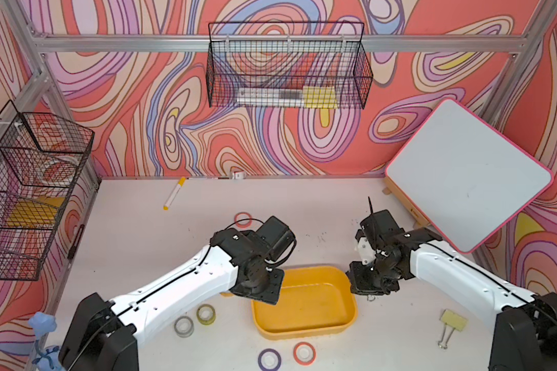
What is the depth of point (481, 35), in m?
0.91
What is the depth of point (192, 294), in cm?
50.6
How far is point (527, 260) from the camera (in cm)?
94.1
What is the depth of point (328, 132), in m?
1.14
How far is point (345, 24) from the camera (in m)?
0.91
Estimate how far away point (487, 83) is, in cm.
101.9
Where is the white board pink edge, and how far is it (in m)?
(471, 185), 0.978 m
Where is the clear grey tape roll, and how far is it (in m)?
(183, 325), 0.907 m
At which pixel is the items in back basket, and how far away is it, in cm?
(249, 96), 83.3 cm
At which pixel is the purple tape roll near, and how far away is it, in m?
(269, 360), 0.857 m
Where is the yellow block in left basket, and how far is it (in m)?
(31, 211), 0.724 m
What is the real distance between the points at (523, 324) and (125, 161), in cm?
110.8
